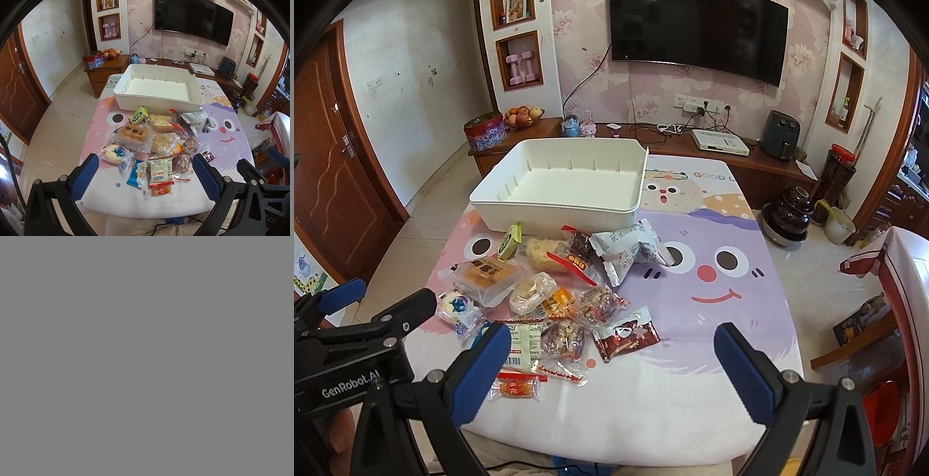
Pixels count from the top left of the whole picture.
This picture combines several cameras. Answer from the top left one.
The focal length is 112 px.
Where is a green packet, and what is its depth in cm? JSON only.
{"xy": [138, 117], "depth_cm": 36.7}
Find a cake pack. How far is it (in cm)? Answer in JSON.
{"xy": [131, 135], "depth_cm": 29.4}
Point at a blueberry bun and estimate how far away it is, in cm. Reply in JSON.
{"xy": [118, 154], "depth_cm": 28.7}
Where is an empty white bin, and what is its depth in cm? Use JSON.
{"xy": [158, 90], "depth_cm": 49.6}
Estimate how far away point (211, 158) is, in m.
0.299
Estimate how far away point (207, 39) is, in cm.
104.8
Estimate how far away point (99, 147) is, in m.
0.336
